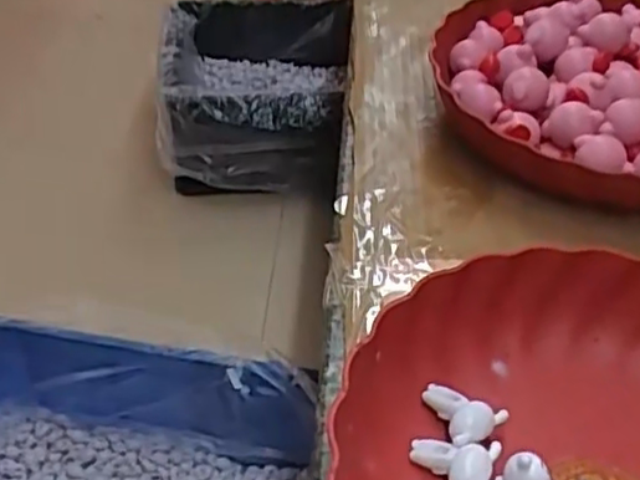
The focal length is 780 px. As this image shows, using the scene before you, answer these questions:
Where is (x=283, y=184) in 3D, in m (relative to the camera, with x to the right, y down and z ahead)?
(-0.081, -0.126, 1.762)

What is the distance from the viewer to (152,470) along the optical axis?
1.150 metres

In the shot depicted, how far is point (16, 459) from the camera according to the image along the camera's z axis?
113.2 cm

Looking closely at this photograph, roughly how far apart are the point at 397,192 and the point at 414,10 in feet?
1.269

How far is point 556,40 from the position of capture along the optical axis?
22.11 inches

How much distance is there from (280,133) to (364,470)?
1.350 metres

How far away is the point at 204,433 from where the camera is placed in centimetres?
112.7

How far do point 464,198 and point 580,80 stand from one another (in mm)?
110

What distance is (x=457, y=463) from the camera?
1.110ft

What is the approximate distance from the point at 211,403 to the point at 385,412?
75.7cm

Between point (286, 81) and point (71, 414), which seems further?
point (286, 81)

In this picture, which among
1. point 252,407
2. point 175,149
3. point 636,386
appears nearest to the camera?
point 636,386

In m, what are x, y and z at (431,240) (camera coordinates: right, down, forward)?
(0.068, 0.000, 0.472)

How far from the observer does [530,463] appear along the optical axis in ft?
1.050

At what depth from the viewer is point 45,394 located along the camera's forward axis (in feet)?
3.700

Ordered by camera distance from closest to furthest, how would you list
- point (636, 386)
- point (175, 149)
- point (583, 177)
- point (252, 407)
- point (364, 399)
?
point (364, 399)
point (636, 386)
point (583, 177)
point (252, 407)
point (175, 149)

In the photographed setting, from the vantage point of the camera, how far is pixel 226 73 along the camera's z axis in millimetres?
2189

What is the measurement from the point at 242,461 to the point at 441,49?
0.765m

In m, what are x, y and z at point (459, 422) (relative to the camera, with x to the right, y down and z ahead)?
(0.063, 0.082, 0.354)

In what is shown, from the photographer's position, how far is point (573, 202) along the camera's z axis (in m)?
0.492

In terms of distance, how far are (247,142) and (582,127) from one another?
3.988 feet

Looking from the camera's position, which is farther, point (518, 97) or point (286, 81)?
point (286, 81)
